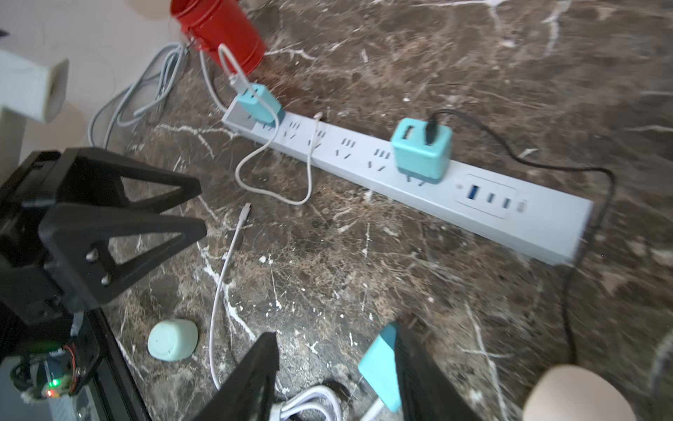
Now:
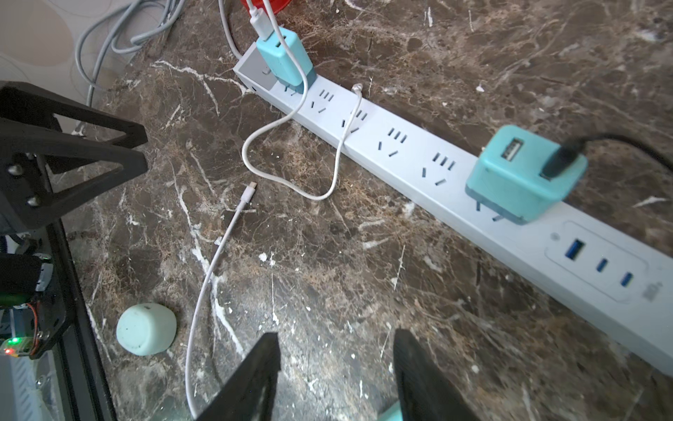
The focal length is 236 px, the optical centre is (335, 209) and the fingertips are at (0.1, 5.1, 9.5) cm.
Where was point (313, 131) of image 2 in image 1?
[289, 154]
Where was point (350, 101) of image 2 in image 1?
[312, 125]
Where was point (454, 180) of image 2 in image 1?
[391, 165]
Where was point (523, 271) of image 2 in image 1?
[447, 217]
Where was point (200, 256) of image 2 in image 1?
[211, 272]
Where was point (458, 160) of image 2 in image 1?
[391, 150]
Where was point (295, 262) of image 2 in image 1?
[288, 257]
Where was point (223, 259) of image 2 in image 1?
[230, 269]
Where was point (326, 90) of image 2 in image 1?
[293, 121]
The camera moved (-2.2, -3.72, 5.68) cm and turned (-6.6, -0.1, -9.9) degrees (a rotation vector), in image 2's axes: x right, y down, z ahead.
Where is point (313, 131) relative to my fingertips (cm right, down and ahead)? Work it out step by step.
Match in image 1: (289, 154)
Lens distortion: small
With the camera's turn undone = (289, 154) rotated by (6.6, 0.1, 9.9) degrees = (301, 117)
Parallax in y = 117 - 131 = -14 px
Pixels from centre = 117 - 209 = -92 px
Depth = (focal length * move down - pixels from centre * move ahead) / parallax = (236 * (-3.72) - (-92) * 5.68) / (-14) = (-877.92 - (-522.56)) / (-14) = -355.36 / (-14) = 25.4 cm
Right of the camera ≈ -2.4 cm
Down from the camera ≈ -7.8 cm
Offset = (right, down, depth) - fingertips = (-2.4, -7.8, 25.4) - (0.1, 5.1, 9.5) = (-2.5, -12.9, 15.9) cm
Between the fingers? no
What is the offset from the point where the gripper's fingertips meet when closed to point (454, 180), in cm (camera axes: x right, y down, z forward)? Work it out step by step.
Match in image 1: (391, 165)
Lens distortion: small
With the camera's turn undone = (391, 165) rotated by (6.6, 0.1, 9.9) degrees = (402, 147)
Parallax in x = 402 - 454 = -52 px
Pixels from centre = 402 - 335 = 67 px
Depth = (focal length * move right - pixels from centre * move ahead) / parallax = (236 * (-2.2) - 67 * 5.68) / (-52) = (-519.2 - 380.56) / (-52) = -899.76 / (-52) = 17.3 cm
Right of the camera = (x - centre x) * depth / focal length = (454 - 335) * 17.3 / 236 = 8.7 cm
Down from the camera = (y - centre y) * depth / focal length = (180 - 209) * 17.3 / 236 = -2.1 cm
Offset = (right, down, depth) - fingertips = (8.7, -2.1, 17.3) - (0.1, 5.1, 9.5) = (8.6, -7.2, 7.8) cm
Between the fingers? no
